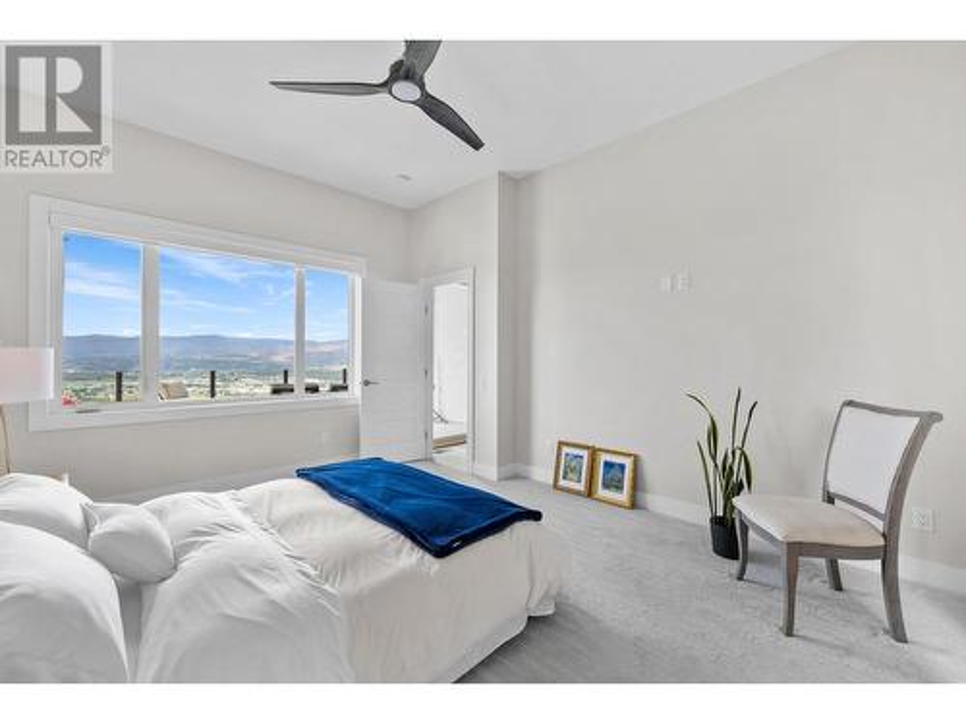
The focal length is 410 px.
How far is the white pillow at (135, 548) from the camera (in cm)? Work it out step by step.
Edge pixels: (85, 544), (172, 544)
Real size ≈ 24.8 cm
Size in pixels = 172 - 85 = 87 px
Distance from the camera = focal length · real size / size in pixels = 410 · 24.8 / 87 = 116.9 cm
